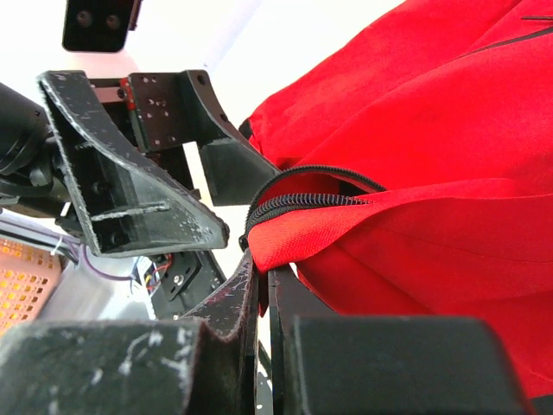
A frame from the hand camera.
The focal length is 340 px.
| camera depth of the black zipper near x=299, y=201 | 13.4 cm |
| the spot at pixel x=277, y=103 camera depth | 41.3 cm |
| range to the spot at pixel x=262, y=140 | 38.3 cm |
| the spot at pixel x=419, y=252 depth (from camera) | 16.3 cm |
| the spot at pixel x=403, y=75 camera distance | 31.9 cm |
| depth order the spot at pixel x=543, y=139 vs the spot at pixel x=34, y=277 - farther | the spot at pixel x=34, y=277 |
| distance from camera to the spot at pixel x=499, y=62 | 21.1 cm |
